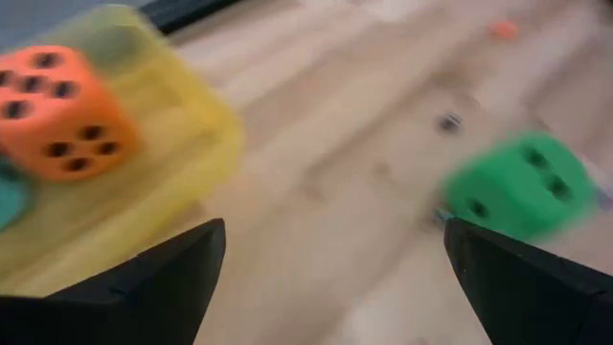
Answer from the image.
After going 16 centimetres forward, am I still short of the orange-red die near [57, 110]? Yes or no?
No
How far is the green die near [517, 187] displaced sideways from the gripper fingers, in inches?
5.8 inches right
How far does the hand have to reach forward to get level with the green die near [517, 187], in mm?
121 millimetres
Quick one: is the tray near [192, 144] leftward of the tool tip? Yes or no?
Yes
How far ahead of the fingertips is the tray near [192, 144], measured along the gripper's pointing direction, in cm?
20.3 centimetres
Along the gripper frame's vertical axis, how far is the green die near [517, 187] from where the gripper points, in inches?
1.3 inches down
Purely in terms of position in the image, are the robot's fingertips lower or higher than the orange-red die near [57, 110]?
Lower
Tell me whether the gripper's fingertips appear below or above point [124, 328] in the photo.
Above
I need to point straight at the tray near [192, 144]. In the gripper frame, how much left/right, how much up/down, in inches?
5.0 inches left / 0.8 inches down
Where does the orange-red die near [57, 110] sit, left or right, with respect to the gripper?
Left
